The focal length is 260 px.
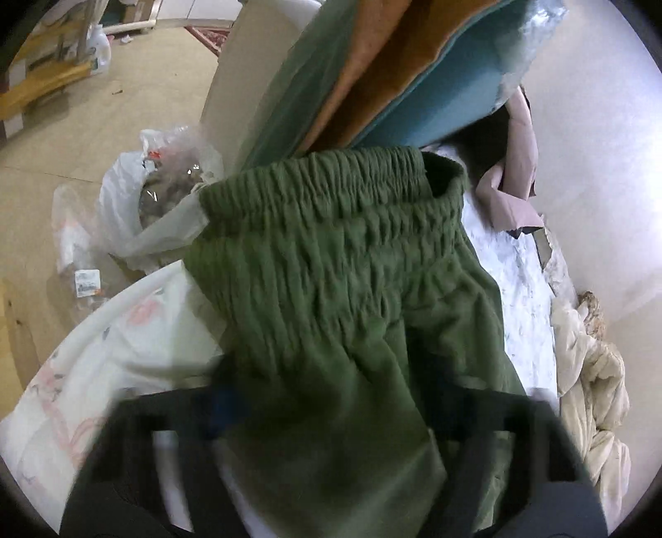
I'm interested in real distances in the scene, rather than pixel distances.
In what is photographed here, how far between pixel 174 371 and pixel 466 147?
0.694 metres

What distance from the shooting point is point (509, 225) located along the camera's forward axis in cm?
39.2

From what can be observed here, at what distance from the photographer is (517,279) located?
0.462m

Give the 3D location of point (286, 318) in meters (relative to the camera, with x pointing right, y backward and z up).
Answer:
(-0.017, -0.089, -0.019)

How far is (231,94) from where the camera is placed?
376mm

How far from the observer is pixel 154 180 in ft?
1.235

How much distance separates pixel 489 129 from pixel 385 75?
0.590 m

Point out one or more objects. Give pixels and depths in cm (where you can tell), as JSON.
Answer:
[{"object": "stuffed plastic bag", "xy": [137, 215], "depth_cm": 36.1}, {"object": "tan floor", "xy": [124, 108]}, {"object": "gathered waistband", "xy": [331, 186]}, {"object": "green pants", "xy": [339, 290], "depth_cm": 9.2}]

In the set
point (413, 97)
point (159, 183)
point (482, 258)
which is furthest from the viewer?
point (159, 183)

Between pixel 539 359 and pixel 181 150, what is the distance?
90.8 centimetres

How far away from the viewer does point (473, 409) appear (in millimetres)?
57

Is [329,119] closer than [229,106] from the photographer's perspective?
Yes

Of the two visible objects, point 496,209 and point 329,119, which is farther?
point 496,209

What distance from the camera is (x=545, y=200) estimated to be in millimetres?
888

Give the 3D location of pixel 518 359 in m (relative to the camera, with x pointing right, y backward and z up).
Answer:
(0.302, -0.313, -0.150)

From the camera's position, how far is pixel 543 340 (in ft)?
1.529

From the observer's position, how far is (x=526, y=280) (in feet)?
1.778

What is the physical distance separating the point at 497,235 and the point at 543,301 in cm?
39.0
